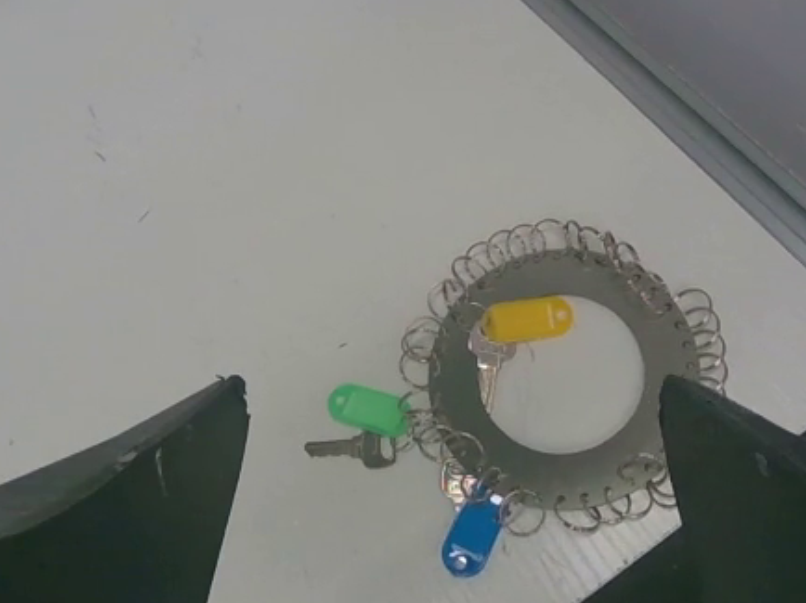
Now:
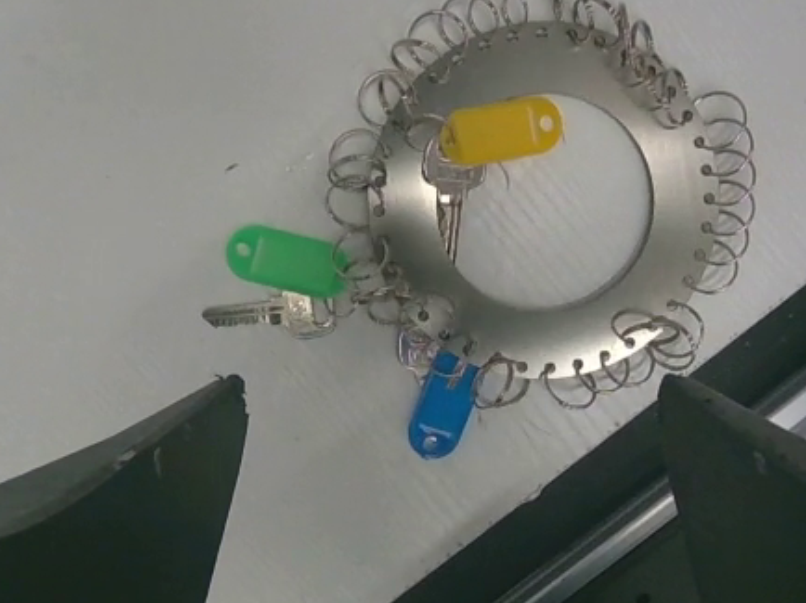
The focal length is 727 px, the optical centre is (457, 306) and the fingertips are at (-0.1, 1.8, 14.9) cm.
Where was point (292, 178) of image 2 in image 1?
[380, 352]
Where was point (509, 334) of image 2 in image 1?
[530, 472]
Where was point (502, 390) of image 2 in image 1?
[523, 522]
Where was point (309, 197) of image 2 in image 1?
[390, 366]
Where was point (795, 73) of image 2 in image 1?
[755, 276]
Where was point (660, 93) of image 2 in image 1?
[645, 292]
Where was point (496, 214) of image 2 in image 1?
[524, 381]
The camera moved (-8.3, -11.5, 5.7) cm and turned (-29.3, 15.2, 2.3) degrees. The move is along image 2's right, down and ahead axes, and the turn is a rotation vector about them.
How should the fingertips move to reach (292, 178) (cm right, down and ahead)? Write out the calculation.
In image 1: (380, 352)
Lens distortion: small
With the camera's turn undone = (380, 352) rotated by (29.3, -15.2, -2.3) degrees = (143, -49)
Parallax in y = -49 - 178 = -227 px
Pixels from centre = -49 - 306 = -355 px
Depth = (focal length * move down - pixels from centre * move ahead) / parallax = (727 * (-11.5) - (-355) * 5.7) / (-227) = (-8360.5 - (-2023.5)) / (-227) = -6337 / (-227) = 27.9 cm
Right of the camera = (x - centre x) * depth / focal length = (292 - 457) * 27.9 / 727 = -6.3 cm
Down from the camera = (y - centre y) * depth / focal length = (178 - 306) * 27.9 / 727 = -4.9 cm
From the fingertips = (right, down, depth) - fingertips = (-6.3, -4.9, 27.9) - (-0.1, 1.8, 14.9) = (-6.2, -6.7, 13.0) cm
Between the fingers? no
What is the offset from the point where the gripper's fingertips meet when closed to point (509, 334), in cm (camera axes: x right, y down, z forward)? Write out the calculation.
In image 1: (530, 472)
Lens distortion: small
With the camera's turn undone = (530, 472) rotated by (29.3, -15.2, -2.3) degrees = (330, 90)
Parallax in y = 90 - 334 = -244 px
Pixels from centre = 90 - 306 = -216 px
Depth = (focal length * move down - pixels from centre * move ahead) / parallax = (727 * (-11.5) - (-216) * 5.7) / (-244) = (-8360.5 - (-1231.2)) / (-244) = -7129.3 / (-244) = 29.2 cm
Right of the camera = (x - centre x) * depth / focal length = (509 - 457) * 29.2 / 727 = 2.1 cm
Down from the camera = (y - centre y) * depth / focal length = (334 - 306) * 29.2 / 727 = 1.1 cm
From the fingertips = (right, down, depth) - fingertips = (2.1, 1.1, 29.2) - (-0.1, 1.8, 14.9) = (2.2, -0.7, 14.3) cm
Between the fingers? no
